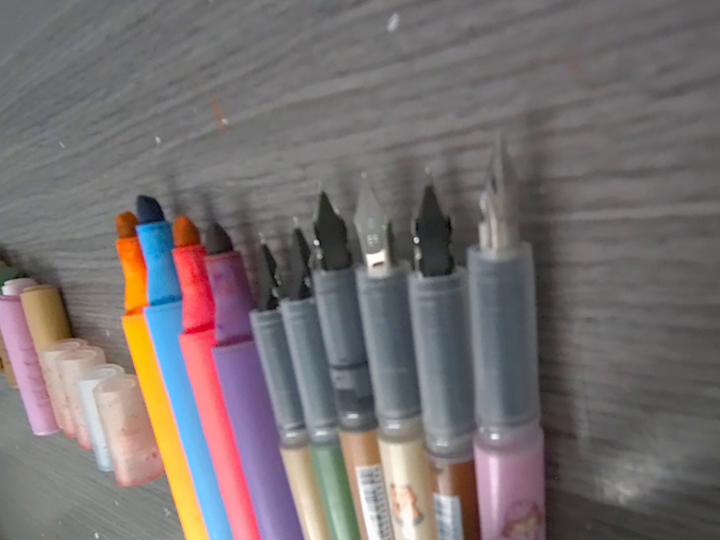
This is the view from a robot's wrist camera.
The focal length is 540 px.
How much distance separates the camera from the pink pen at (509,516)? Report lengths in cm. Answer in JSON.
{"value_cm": 8.4}

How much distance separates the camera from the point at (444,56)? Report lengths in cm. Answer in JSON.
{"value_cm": 8.8}

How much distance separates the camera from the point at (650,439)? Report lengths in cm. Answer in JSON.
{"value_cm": 7.2}

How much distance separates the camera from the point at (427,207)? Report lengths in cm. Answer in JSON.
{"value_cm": 8.9}

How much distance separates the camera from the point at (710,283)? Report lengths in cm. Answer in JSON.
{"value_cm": 6.2}

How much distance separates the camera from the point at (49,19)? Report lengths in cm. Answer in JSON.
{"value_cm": 19.3}

